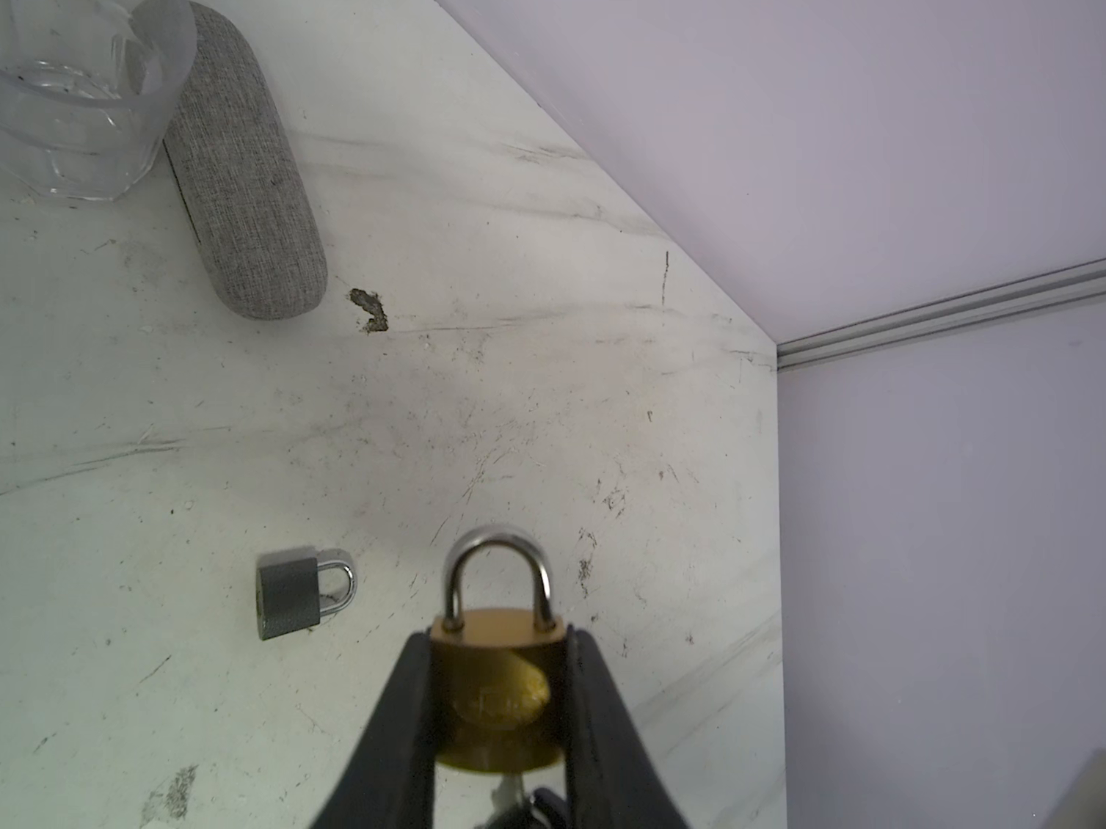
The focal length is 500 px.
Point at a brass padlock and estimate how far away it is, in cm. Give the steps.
Pixel: (497, 650)
Edge pixels: (432, 647), (564, 651)
Span in pixels = √((564 - 432)² + (651 - 647)²) = 132 px
Physical span ≈ 2.3 cm
Distance from the camera = focal length · physical span / span in pixels = 500 · 2.3 / 132 = 8.7 cm
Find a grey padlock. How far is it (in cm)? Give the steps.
Pixel: (291, 607)
Edge pixels: (256, 602), (355, 588)
Span in pixels = √((355 - 256)² + (602 - 588)²) = 100 px
Physical span ≈ 5.4 cm
Distance from the camera = focal length · physical span / span in pixels = 500 · 5.4 / 100 = 27.0 cm
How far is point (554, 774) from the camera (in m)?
0.133
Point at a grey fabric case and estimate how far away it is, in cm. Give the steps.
Pixel: (228, 145)
Edge pixels: (177, 181), (288, 143)
Span in pixels = √((288 - 177)² + (181 - 143)²) = 117 px
Physical span ≈ 5.9 cm
Distance from the camera = focal length · physical span / span in pixels = 500 · 5.9 / 117 = 25.2 cm
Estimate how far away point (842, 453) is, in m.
0.672
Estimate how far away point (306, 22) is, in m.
0.336
